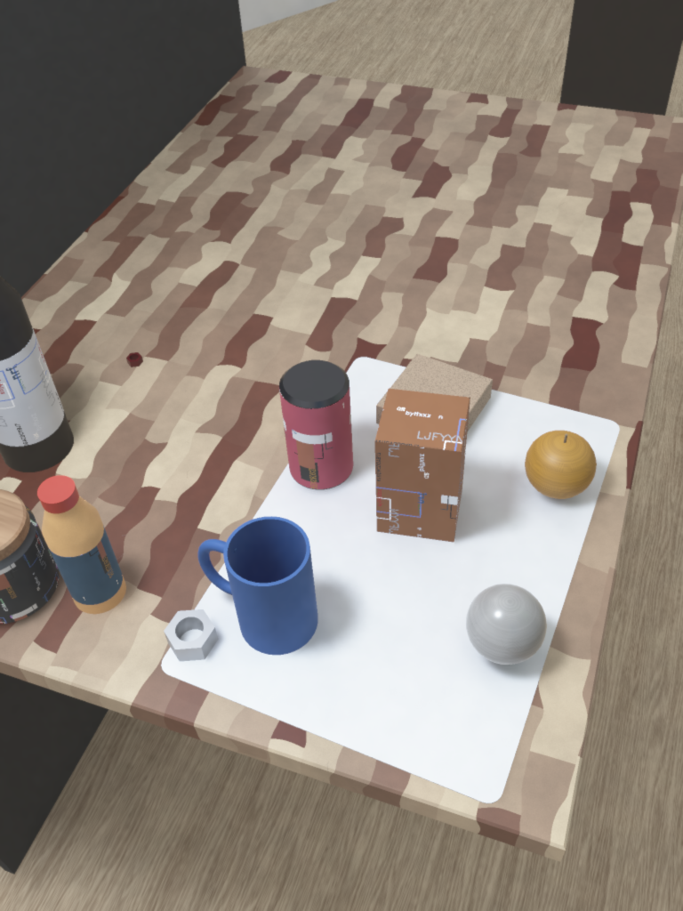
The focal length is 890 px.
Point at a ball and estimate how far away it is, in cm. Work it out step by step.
Position in the image: (506, 624)
Endpoints: (466, 624), (546, 624)
Size in the image = 546 − 466 = 80 px
True size ≈ 6.4 cm
Distance from the camera = focal length × true size ÷ size in the image = 890 × 6.4 ÷ 80 = 71.2 cm
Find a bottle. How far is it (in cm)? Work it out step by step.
Position in the image: (80, 546)
Endpoints: (52, 556), (105, 532)
Size in the image = √((105 − 52)² + (556 − 532)²) = 58 px
True size ≈ 4.8 cm
Distance from the camera = focal length × true size ÷ size in the image = 890 × 4.8 ÷ 58 = 73.7 cm
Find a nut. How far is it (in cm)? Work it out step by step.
Position in the image: (186, 624)
Endpoints: (177, 612), (205, 657)
Size in the image = √((205 − 177)² + (657 − 612)²) = 53 px
True size ≈ 4.7 cm
Distance from the camera = focal length × true size ÷ size in the image = 890 × 4.7 ÷ 53 = 78.9 cm
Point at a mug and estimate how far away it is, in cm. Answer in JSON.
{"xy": [268, 605], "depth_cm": 71.3}
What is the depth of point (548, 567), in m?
0.82
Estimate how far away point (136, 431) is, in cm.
96.6
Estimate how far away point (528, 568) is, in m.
0.82
